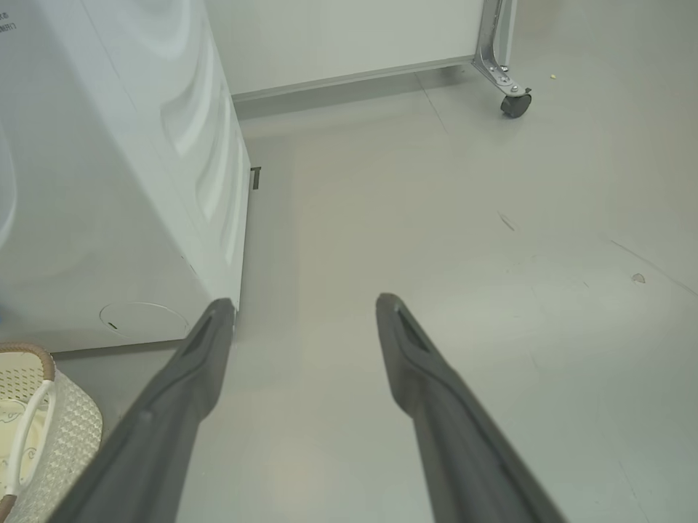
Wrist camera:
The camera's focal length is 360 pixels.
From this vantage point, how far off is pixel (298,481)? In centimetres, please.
40.8 centimetres
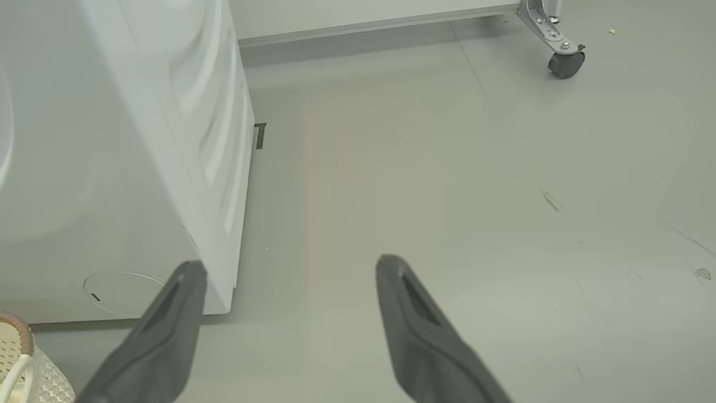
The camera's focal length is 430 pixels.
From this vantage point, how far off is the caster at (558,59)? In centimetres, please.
87.1 centimetres
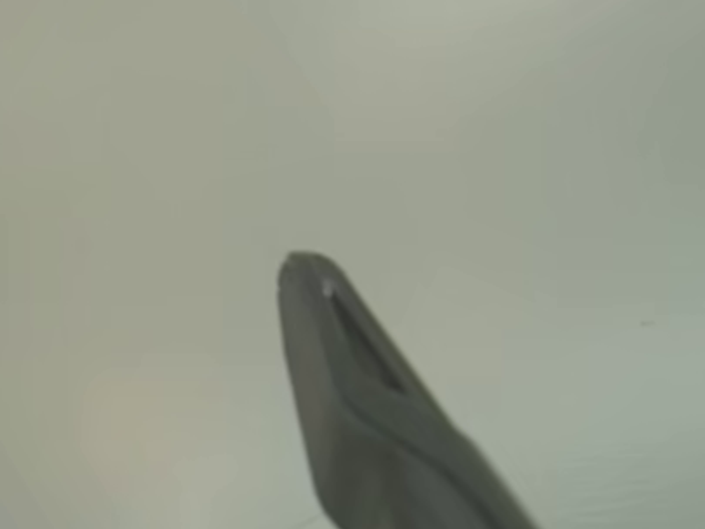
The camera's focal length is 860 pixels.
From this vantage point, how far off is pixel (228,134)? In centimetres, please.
41.8 centimetres
